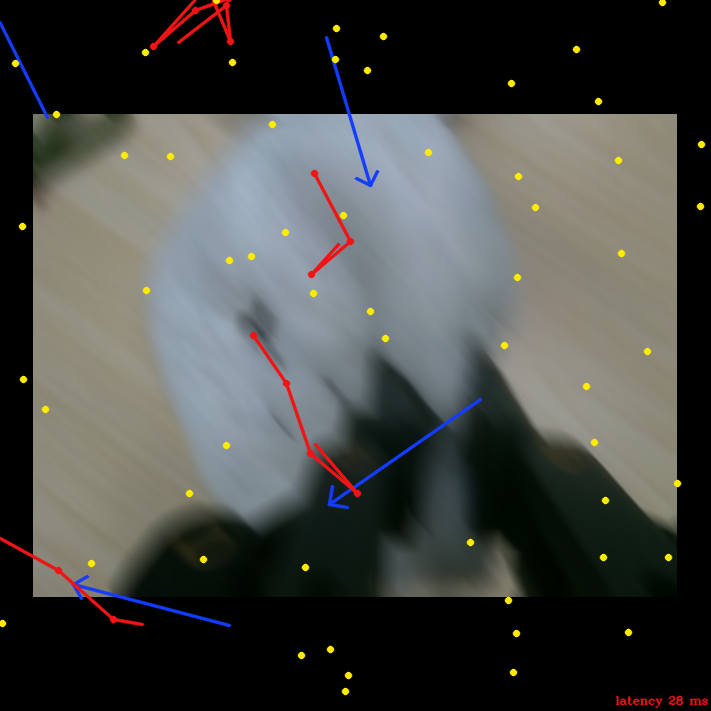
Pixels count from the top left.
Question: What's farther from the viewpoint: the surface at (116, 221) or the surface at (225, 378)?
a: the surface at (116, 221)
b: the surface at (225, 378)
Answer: a: the surface at (116, 221)

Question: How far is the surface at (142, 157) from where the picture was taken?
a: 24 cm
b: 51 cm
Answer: a: 24 cm

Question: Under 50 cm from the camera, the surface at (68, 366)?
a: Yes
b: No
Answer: a: Yes

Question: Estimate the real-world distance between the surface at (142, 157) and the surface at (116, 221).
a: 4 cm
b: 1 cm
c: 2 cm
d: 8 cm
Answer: a: 4 cm

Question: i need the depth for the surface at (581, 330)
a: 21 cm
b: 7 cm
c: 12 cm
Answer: a: 21 cm

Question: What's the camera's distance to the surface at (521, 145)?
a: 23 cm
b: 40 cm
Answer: a: 23 cm

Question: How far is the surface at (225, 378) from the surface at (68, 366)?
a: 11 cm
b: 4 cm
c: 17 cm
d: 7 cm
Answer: a: 11 cm

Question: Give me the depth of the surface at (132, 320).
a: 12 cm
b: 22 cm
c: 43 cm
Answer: b: 22 cm

